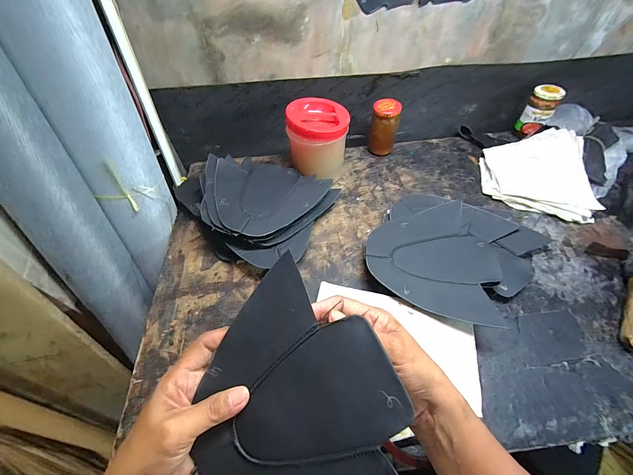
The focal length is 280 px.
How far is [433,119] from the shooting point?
0.717 meters

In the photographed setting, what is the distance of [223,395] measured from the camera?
0.231m

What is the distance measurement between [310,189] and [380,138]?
238 mm

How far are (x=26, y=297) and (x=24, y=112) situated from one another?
27.1cm

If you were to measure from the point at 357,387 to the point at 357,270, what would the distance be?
0.277m

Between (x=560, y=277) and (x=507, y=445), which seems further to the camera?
(x=560, y=277)

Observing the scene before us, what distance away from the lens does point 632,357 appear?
1.233ft

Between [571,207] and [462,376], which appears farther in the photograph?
[571,207]

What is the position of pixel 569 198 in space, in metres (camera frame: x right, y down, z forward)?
(0.501, -0.076, 0.549)

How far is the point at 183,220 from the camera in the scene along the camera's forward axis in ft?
1.839

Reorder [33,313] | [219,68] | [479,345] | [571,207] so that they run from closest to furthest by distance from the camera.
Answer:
1. [479,345]
2. [33,313]
3. [571,207]
4. [219,68]

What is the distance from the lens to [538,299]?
43.3 cm

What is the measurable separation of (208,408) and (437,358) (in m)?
0.293

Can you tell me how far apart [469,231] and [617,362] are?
25.2 centimetres

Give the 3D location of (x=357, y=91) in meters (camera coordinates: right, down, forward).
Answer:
(0.094, -0.339, 0.643)

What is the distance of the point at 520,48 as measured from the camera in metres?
0.610

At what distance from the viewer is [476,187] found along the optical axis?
1.953ft

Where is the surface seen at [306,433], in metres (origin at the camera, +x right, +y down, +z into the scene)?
(-0.008, 0.153, 0.217)

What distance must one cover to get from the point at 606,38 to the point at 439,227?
60.4cm

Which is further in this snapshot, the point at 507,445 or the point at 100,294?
the point at 100,294

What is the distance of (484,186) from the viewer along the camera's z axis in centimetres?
59.3

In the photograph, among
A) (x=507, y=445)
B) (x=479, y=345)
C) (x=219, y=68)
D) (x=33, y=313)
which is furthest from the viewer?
(x=219, y=68)

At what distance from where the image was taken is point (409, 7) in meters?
0.535
